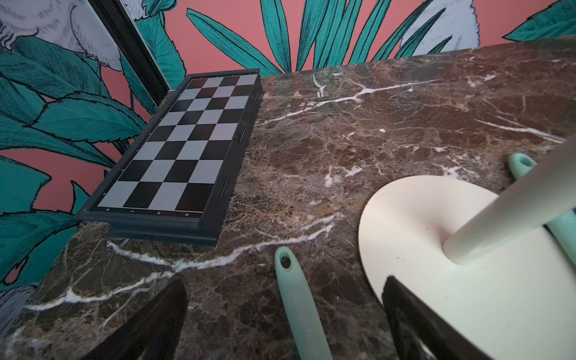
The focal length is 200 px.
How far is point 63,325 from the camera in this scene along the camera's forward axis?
0.17m

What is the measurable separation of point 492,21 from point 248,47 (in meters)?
0.42

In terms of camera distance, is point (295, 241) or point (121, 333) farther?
point (295, 241)

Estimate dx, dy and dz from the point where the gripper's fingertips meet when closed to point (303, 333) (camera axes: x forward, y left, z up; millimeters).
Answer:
(34, -13, -45)

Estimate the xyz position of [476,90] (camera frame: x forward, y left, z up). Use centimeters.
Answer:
(26.6, -25.7, 10.4)

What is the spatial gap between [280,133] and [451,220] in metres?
0.20

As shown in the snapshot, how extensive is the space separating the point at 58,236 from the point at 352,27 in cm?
51.5

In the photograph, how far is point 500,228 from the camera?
4.40 inches

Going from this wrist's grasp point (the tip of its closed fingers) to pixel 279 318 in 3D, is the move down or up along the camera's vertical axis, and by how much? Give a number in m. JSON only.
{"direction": "down", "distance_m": 0.047}

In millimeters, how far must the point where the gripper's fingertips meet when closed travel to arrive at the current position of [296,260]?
69

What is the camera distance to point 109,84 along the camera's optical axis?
0.33 metres

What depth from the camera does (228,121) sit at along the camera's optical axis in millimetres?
240

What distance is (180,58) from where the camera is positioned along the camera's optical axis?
391mm

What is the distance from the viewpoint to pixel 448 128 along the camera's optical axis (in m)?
0.23

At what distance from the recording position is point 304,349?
12.5 cm

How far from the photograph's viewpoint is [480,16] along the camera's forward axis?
33.6 cm

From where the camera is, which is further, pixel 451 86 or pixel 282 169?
pixel 451 86

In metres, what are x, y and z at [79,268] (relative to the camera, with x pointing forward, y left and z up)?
(0.194, 0.196, -0.085)

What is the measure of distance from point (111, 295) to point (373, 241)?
0.745 ft

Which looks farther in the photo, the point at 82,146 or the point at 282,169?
the point at 82,146

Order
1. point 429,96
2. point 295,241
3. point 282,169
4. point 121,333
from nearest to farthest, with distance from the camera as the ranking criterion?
point 121,333, point 295,241, point 282,169, point 429,96

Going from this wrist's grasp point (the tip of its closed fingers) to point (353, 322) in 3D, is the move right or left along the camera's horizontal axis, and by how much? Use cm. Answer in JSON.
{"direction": "right", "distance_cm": 4.9}

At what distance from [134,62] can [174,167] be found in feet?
0.97

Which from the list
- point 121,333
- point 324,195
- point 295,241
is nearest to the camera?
point 121,333

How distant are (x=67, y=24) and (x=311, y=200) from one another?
398mm

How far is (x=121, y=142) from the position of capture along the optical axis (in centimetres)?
34.6

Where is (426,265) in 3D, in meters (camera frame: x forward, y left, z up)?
(0.149, -0.106, -0.063)
